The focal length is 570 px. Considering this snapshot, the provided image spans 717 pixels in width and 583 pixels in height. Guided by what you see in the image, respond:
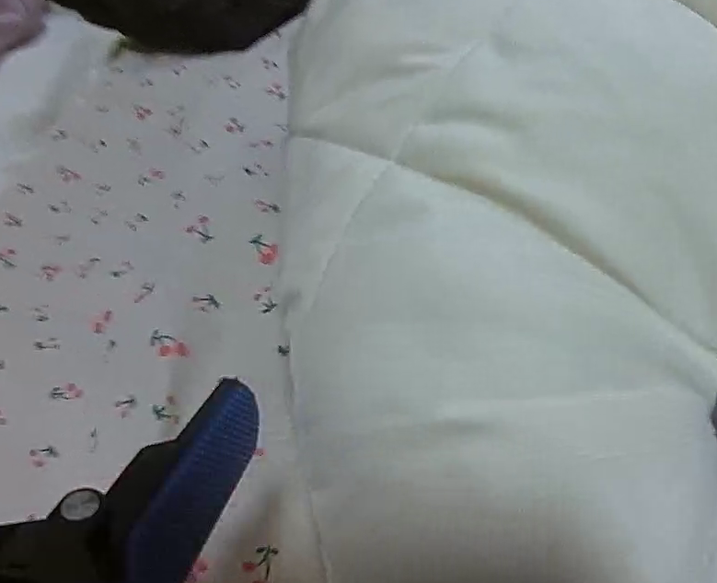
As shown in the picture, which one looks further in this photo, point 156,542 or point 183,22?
point 183,22

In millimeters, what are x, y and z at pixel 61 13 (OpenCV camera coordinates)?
(-299, -244, 440)

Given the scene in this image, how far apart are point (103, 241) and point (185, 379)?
14.0cm

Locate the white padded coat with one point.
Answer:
[560,197]

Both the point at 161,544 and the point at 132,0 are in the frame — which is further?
the point at 132,0

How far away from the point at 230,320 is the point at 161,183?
0.442ft

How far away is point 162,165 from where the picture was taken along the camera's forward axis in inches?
14.03

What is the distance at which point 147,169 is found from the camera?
0.360 m

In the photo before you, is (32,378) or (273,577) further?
(32,378)

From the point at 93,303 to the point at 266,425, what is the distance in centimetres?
14.0

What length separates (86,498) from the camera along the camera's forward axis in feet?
0.258

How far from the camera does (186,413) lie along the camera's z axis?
0.735 feet

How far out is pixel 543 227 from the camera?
0.377ft

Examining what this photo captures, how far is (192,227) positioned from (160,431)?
0.126 meters

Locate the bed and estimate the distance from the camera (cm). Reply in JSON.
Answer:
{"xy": [100, 272], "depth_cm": 30.9}

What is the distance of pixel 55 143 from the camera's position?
38.7cm

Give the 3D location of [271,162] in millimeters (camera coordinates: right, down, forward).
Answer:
(-52, -74, 326)

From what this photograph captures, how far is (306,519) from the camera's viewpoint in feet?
0.629

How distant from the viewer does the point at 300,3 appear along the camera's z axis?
1.487 ft
